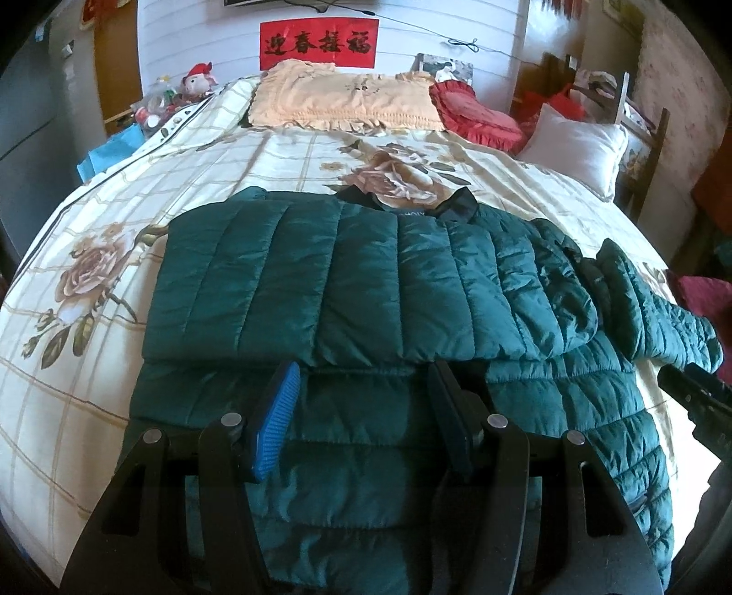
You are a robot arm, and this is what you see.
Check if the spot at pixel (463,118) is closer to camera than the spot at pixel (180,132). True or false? false
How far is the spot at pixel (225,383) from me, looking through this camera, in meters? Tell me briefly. Roughly 0.157 m from the viewpoint.
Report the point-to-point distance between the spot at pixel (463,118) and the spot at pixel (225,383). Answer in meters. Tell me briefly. Around 1.004 m, point to point.
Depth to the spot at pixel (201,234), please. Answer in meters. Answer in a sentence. It's about 0.210 m away.
